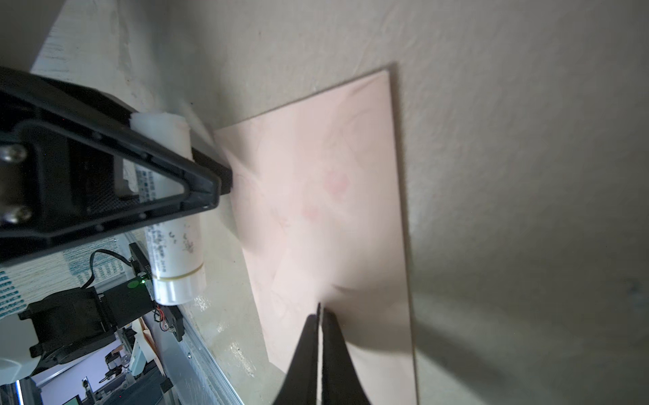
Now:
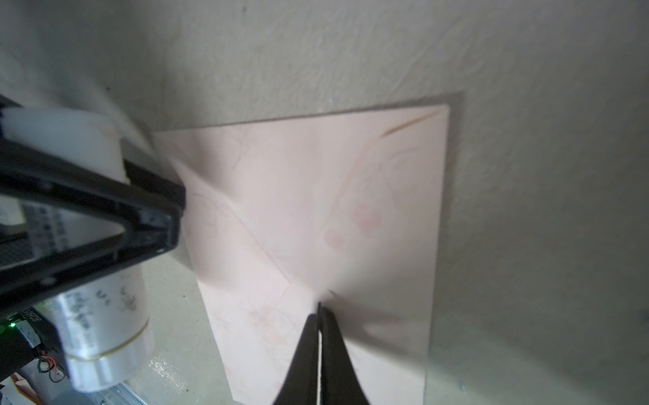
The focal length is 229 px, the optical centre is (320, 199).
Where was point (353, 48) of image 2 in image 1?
[324, 45]
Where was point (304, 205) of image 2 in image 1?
[303, 177]
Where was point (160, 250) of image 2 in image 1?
[205, 207]
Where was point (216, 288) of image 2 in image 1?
[253, 254]
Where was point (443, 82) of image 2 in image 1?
[389, 59]
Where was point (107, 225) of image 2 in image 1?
[176, 185]
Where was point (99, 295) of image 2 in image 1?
[170, 235]
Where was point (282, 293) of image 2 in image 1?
[294, 257]
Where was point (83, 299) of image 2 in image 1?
[161, 236]
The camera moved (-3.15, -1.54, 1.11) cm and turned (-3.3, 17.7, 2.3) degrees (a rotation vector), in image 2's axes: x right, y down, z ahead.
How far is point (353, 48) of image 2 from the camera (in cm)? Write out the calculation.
Match in image 1: (324, 45)
Lens distortion: small, but non-square pixels can throw off triangulation
Depth: about 5.8 cm
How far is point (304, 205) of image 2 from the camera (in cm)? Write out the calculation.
Match in image 1: (303, 177)
Lens distortion: small
Corrected for the turn = (303, 177) rotated by (3.3, -17.7, -2.3) degrees = (226, 164)
Shift in x = 226 - 304 = -78 px
Pixels from centre = 226 - 320 = -94 px
Depth = (focal length * move right - pixels from centre * move ahead) / shift = (229 * (-3.15) - (-94) * 1.11) / (-78) = (-721.35 - (-104.34)) / (-78) = -617.01 / (-78) = 7.9 cm
